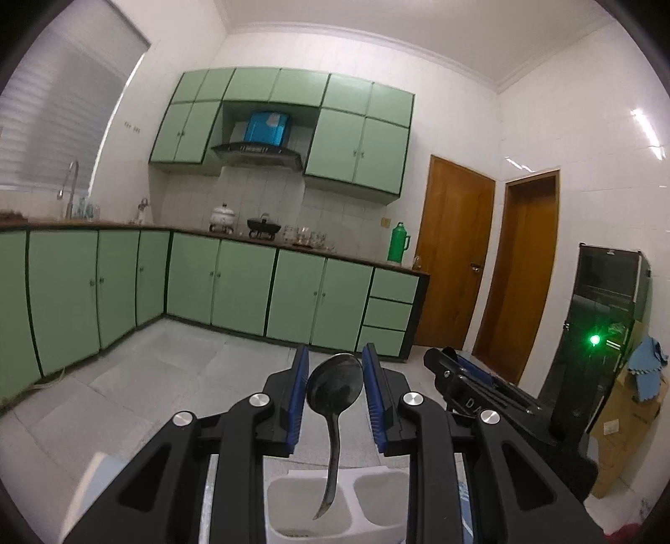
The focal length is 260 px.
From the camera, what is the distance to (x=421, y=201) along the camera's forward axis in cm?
240.3

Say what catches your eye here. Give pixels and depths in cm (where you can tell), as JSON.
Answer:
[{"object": "metal spoon", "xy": [334, 391], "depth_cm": 11.0}, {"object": "white two-compartment holder", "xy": [312, 509]}, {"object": "dark cabinet", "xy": [607, 310]}]

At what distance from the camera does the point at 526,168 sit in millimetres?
1958

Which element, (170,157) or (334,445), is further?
(170,157)

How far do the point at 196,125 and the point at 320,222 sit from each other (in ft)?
5.061

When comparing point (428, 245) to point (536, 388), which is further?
point (428, 245)

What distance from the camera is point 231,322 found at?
193.5 centimetres

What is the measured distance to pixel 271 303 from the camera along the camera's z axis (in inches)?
75.83

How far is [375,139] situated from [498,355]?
2449 mm

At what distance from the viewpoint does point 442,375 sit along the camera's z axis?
186 millimetres

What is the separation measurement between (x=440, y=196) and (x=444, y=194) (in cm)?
5.6

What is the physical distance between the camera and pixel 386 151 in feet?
6.149

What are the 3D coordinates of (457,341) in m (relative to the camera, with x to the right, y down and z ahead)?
(1.420, 0.660, 2.686)

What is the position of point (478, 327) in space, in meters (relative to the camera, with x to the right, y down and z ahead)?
(1.615, 0.489, 2.531)

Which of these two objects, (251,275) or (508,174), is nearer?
(251,275)

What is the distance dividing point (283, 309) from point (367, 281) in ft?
2.200

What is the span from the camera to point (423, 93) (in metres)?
2.181

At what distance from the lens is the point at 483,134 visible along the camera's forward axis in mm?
2304
